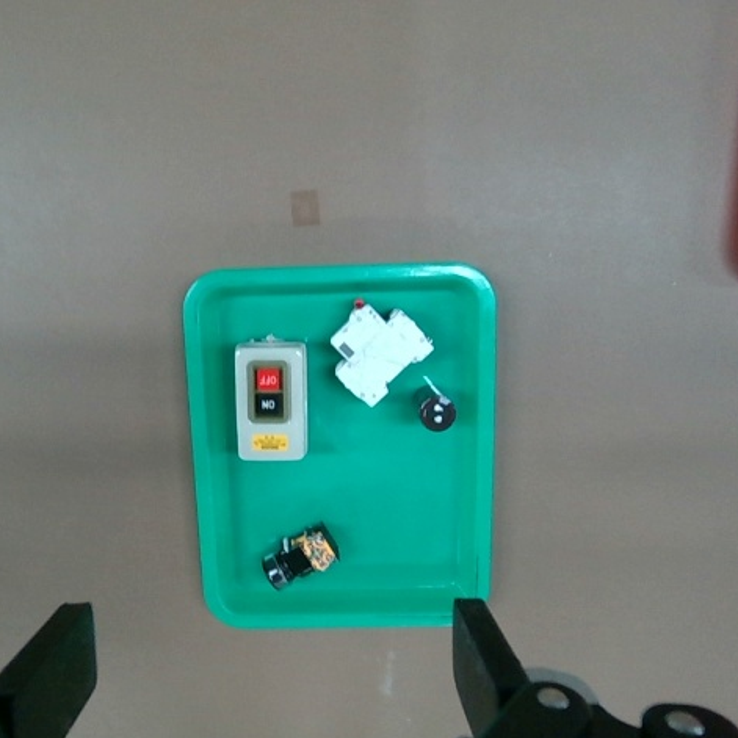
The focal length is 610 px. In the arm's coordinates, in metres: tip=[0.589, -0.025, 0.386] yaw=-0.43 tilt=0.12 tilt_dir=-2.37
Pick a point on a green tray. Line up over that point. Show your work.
Green tray: pixel (398, 492)
Going straight down, the gripper lands at: (323, 364)
Error right in the image ≈ 0.070 m
Error up in the image ≈ -0.122 m
Image right, in the arm's axes = (cos(yaw), sin(yaw)) = (cos(-0.43), sin(-0.43)) = (0.909, -0.417)
Image up, in the arm's axes = (-sin(yaw), cos(yaw)) = (0.417, 0.909)
Move = error right × image right + error up × image up = 0.070 × (0.909, -0.417) + (-0.122) × (0.417, 0.909) = (0.013, -0.140) m
Target = tip + move = (0.589, -0.025) + (0.013, -0.140) = (0.602, -0.165) m
Distance to move = √(0.013² + (-0.140)²) = 0.141 m
Lined up to begin with (within 0.02 m)? 0.141 ≥ 0.02, so no
